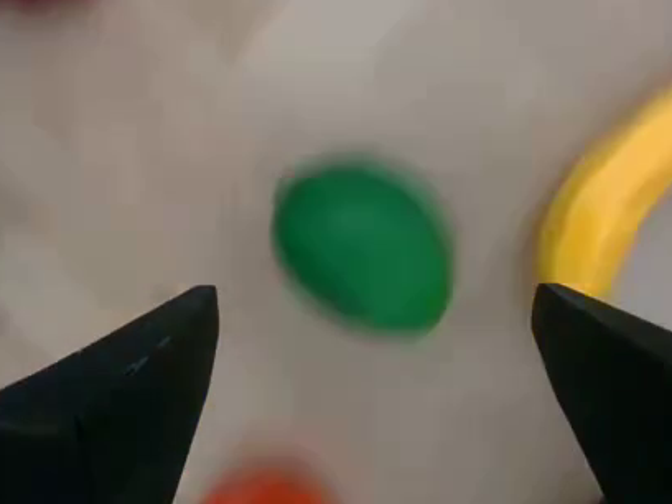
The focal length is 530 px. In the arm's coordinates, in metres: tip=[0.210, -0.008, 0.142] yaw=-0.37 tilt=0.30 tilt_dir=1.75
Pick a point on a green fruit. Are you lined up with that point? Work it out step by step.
Green fruit: at (359, 233)
Where the gripper would land: (390, 240)
Error right in the picture ≈ -0.011 m
Error up in the picture ≈ 0.002 m
Picture right, in the arm's axes = (cos(yaw), sin(yaw)) = (cos(-0.37), sin(-0.37)) = (0.932, -0.362)
Picture up, in the arm's axes = (-sin(yaw), cos(yaw)) = (0.362, 0.932)
Move = error right × picture right + error up × picture up = -0.011 × (0.932, -0.362) + 0.002 × (0.362, 0.932) = (-0.010, 0.006) m
Goal = tip + move = (0.210, -0.008) + (-0.010, 0.006) = (0.200, -0.002) m
Distance to move = √((-0.010)² + 0.006²) = 0.012 m
Lined up (within 0.02 m)? 0.012 < 0.02, so yes
